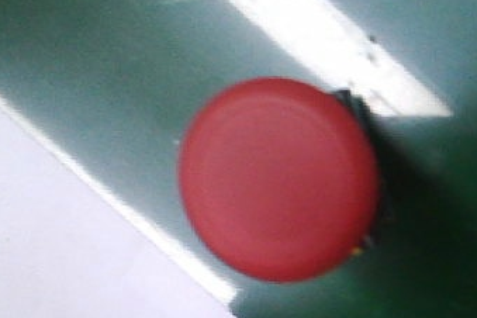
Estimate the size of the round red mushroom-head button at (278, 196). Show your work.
Physical size ≈ 4.0 cm
Edge pixels: (278, 78), (278, 280)
Size in pixels = 280 − 78 = 202 px
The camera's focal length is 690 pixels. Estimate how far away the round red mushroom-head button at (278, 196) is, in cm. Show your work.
Distance from the camera = focal length × physical size ÷ size in pixels = 690 × 4.0 ÷ 202 = 13.7 cm
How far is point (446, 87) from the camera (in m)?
0.19
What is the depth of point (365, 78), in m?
0.20
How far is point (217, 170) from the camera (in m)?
0.14
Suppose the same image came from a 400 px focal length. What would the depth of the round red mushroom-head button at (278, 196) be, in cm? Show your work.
Distance from the camera = focal length × physical size ÷ size in pixels = 400 × 4.0 ÷ 202 = 7.9 cm
